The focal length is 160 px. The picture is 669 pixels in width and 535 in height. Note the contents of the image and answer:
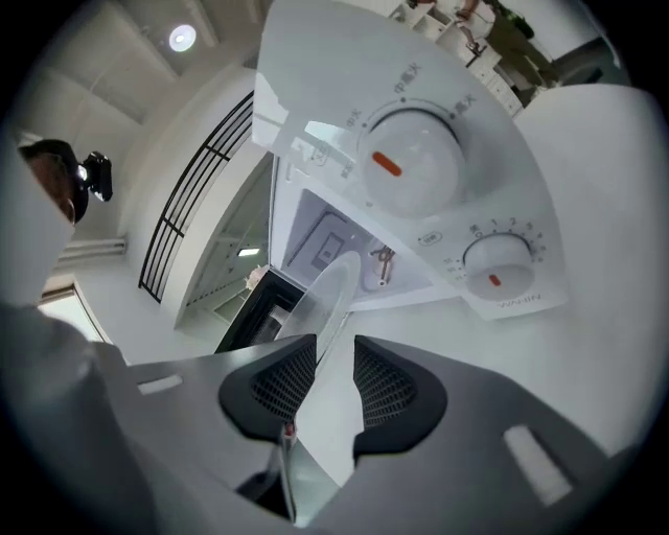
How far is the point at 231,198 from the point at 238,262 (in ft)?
7.248

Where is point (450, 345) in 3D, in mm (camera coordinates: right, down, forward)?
(136, 98, 154)

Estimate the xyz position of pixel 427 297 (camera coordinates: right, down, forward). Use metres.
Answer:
(0.117, 0.043, 0.187)

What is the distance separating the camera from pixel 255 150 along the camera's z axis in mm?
1904

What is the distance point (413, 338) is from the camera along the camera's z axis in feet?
0.681

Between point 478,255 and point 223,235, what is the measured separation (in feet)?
10.358

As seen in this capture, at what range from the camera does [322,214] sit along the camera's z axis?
17.89 inches

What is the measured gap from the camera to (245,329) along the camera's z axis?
0.319 m

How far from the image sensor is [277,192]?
0.477ft

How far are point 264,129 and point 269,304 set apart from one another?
36.4cm

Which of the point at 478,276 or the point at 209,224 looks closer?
the point at 478,276

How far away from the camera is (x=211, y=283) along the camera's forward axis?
3078mm

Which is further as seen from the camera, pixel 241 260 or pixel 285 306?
pixel 241 260

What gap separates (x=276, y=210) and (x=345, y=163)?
0.428ft

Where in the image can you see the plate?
(328,293)

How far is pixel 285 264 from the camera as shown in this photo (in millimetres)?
363

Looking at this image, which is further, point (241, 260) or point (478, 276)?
point (241, 260)

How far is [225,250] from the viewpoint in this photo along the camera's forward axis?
2806 mm
